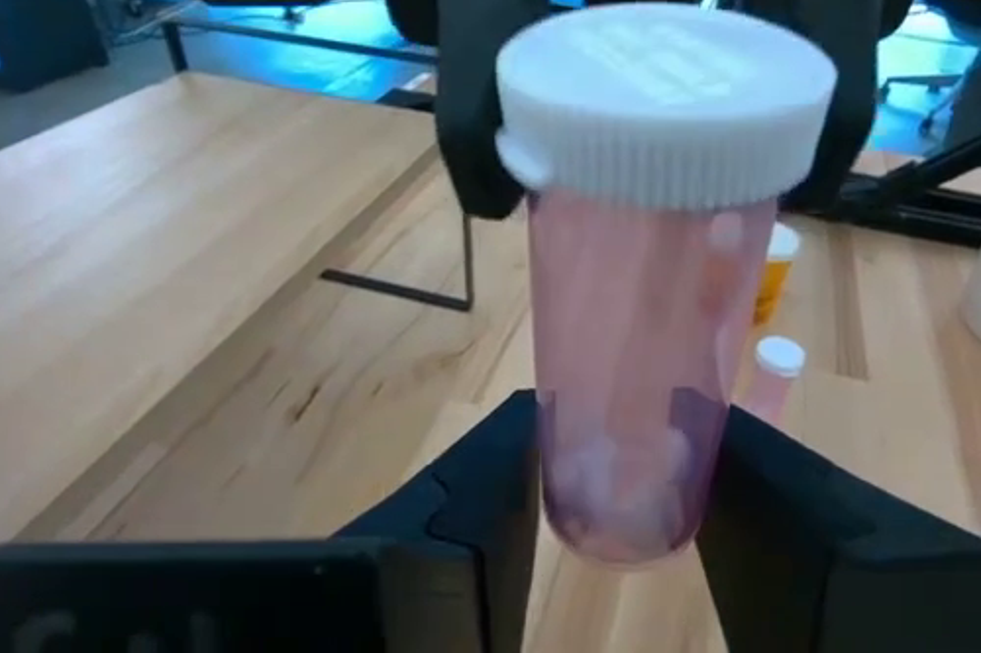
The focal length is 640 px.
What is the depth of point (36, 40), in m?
2.61
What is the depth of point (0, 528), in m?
0.16
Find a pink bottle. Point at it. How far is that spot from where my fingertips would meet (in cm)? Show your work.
Where the fingertips would meet: pixel (606, 417), depth ≈ 11.0 cm
Pink bottle: pixel (666, 95), depth ≈ 5.2 cm
Ahead = object depth − fingertip depth = 5.2 − 11.0 = -5.8 cm
Right of the fingertips ≈ 0.0 cm
Down from the fingertips ≈ -3.6 cm
Straight-line distance = √(ahead² + right² + down²) = √((-5.8)² + 0.0² + (-3.6)²) = 6.8 cm
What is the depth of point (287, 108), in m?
0.38
